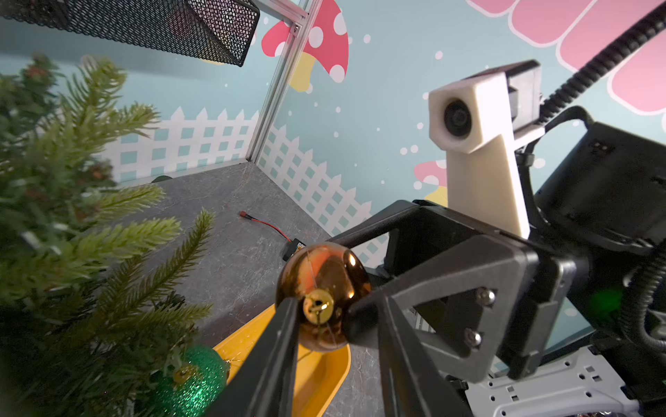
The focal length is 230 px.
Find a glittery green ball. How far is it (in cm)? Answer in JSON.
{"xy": [181, 398], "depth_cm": 15.2}
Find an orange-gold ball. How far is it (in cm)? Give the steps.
Pixel: (324, 277)
Edges: (280, 277), (348, 307)
Apparent size = √((348 − 280)² + (307 − 277)²) = 74 px
Actual size ≈ 3.4 cm
Depth = focal length × actual size ÷ apparent size = 230 × 3.4 ÷ 74 = 10.6 cm
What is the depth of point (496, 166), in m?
0.13
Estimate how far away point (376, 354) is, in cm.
52.9
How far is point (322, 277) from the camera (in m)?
0.10
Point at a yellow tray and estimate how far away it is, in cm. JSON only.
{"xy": [322, 369], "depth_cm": 43.6}
